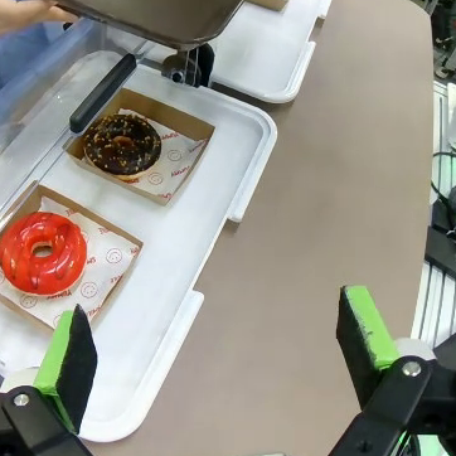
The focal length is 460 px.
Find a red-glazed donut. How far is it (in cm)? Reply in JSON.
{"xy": [45, 275], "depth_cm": 42.5}
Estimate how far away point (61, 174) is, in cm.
52.9
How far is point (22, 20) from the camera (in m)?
0.40
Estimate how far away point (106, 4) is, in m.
0.43
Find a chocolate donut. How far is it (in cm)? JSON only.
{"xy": [121, 142], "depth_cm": 54.5}
